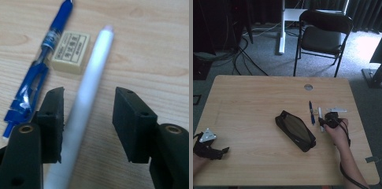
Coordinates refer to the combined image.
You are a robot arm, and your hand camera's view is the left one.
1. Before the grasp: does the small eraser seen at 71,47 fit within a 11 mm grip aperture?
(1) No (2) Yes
(1) No
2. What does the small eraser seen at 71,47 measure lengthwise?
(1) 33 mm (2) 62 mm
(1) 33 mm
